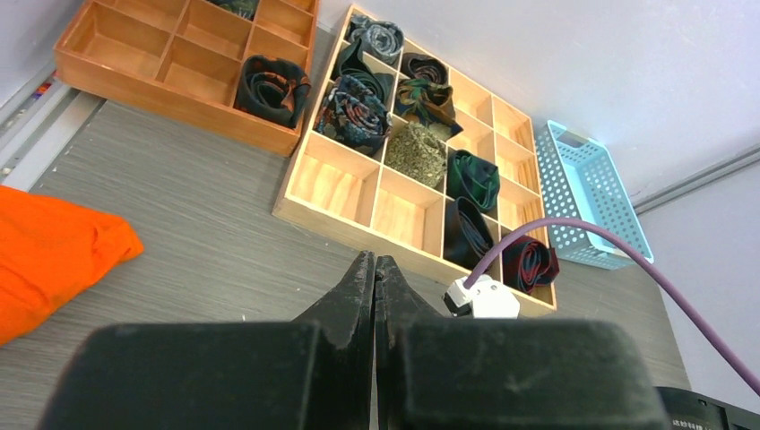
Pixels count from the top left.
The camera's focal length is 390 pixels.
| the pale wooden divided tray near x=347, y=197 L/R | left |
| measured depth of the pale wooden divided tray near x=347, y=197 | 21.2 inches |
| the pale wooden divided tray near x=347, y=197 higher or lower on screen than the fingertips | higher |
